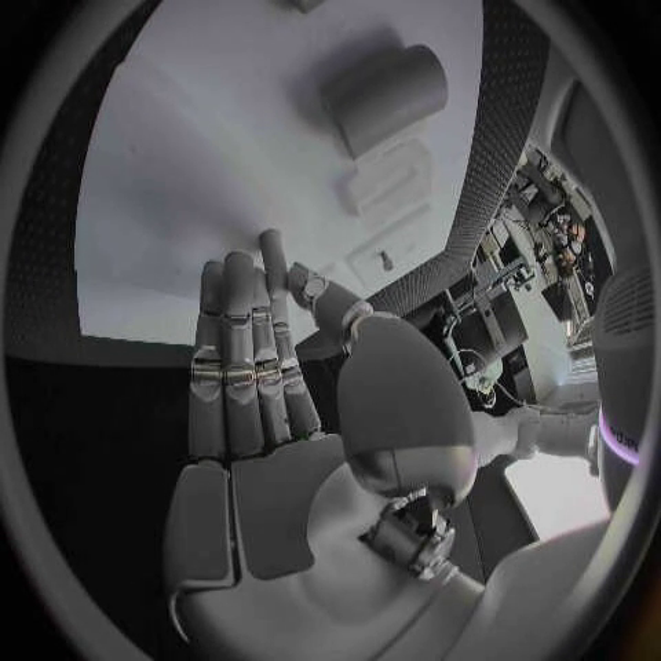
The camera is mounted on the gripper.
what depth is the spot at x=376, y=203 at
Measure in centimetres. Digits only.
15.0
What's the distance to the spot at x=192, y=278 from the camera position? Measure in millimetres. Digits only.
132
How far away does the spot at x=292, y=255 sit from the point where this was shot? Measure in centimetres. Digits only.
17.0
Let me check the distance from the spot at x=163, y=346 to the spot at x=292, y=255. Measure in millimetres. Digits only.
213
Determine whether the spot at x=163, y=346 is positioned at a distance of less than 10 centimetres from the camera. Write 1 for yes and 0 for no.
0
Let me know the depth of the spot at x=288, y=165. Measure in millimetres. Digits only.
97
